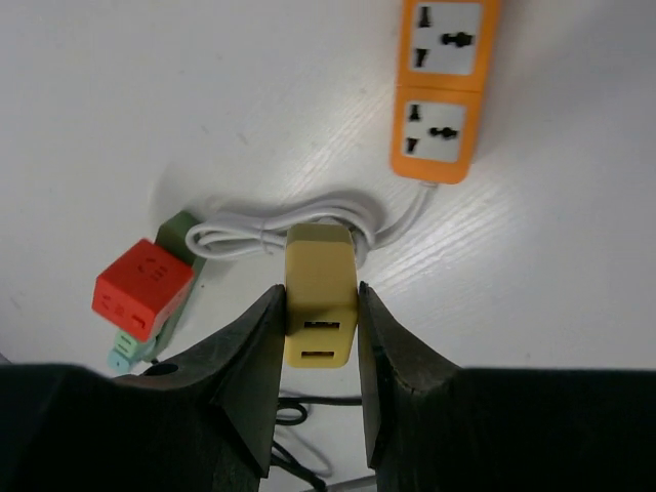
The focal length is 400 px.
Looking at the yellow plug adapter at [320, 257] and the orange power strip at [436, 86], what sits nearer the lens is the yellow plug adapter.
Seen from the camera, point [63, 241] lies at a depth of 51.0 cm.
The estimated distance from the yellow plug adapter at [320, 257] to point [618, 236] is 21.1 cm.
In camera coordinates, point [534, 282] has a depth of 29.0 cm.
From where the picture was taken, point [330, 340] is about 15.0 cm away.
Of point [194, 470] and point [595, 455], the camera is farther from point [194, 470].
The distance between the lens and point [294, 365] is 15.7 cm.
